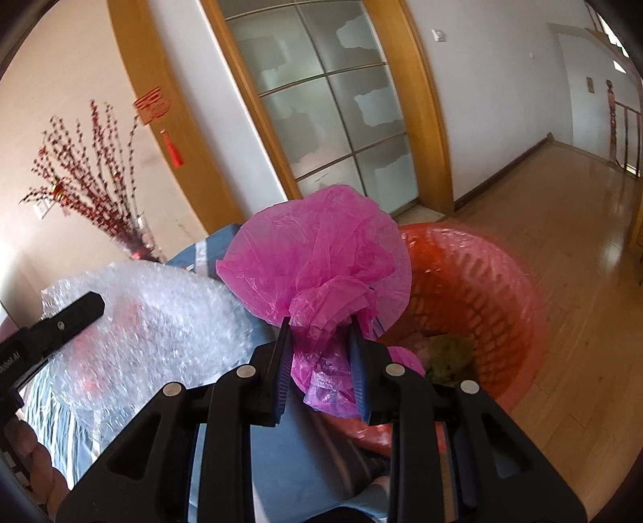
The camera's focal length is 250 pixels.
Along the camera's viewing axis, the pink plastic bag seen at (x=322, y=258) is 5 in out.
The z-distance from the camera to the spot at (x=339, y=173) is 55 in.
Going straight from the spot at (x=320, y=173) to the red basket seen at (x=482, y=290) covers 48 in.
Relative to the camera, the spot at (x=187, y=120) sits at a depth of 27 in.
